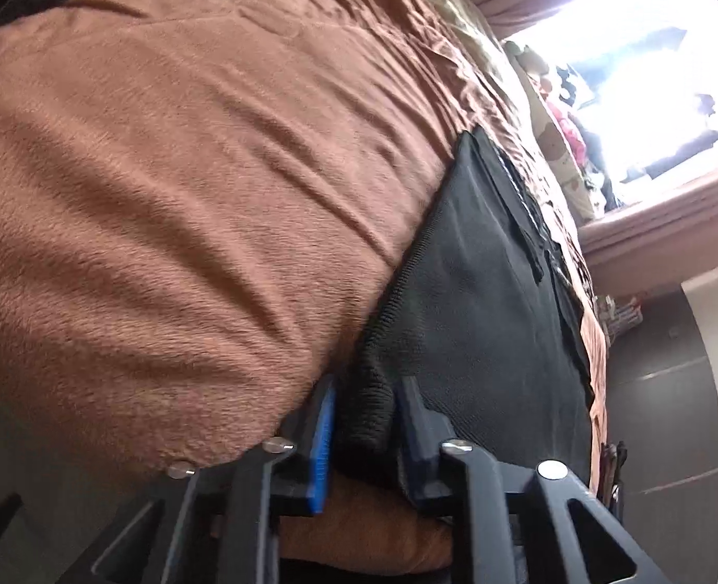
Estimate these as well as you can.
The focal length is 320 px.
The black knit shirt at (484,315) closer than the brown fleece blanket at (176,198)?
no
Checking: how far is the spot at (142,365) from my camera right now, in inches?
2.8 in
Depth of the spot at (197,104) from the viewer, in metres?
0.107 m
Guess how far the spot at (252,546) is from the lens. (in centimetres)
4.3 cm
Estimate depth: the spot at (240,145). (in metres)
0.119 m
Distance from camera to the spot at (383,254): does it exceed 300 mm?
no
